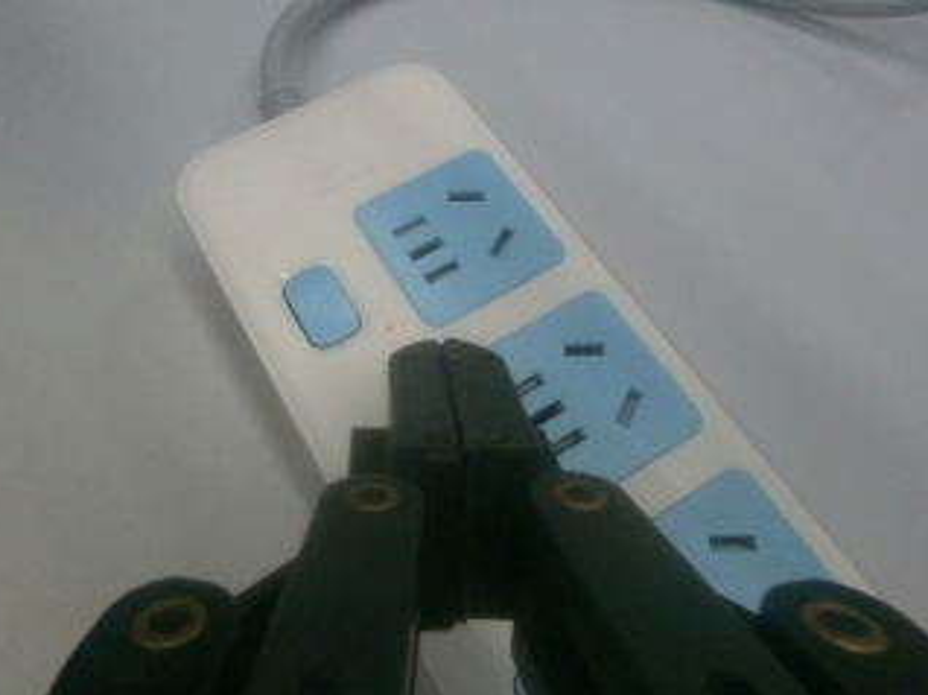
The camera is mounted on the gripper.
Input: If crop_x is updated from the power strip's center x to the blue switch's center x, does the crop move toward the left or right?
Output: left
Input: Which side of the blue switch is the midpoint between the power strip and the blue switch, right or left?
Output: right
